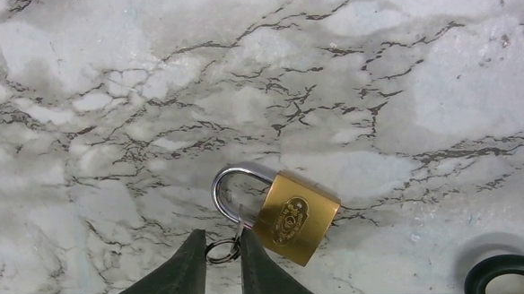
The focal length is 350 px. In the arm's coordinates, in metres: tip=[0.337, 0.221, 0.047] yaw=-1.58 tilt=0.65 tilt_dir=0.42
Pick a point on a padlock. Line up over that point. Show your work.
Padlock: pixel (292, 223)
Spot straight below the gripper: (246, 213)
Error right in the picture ≈ 0.025 m
Error up in the picture ≈ 0.001 m
Picture right, in the arm's axes = (cos(yaw), sin(yaw)) = (cos(-1.58), sin(-1.58)) = (-0.009, -1.000)
Picture up, in the arm's axes = (-sin(yaw), cos(yaw)) = (1.000, -0.009)
Move = error right × picture right + error up × picture up = 0.025 × (-0.009, -1.000) + 0.001 × (1.000, -0.009) = (0.001, -0.025) m
New position = tip + move = (0.337, 0.221) + (0.001, -0.025) = (0.338, 0.196) m
Distance to move = √(0.001² + (-0.025)²) = 0.025 m
Lined up before the move (within 0.02 m)? 0.025 ≥ 0.02, so no
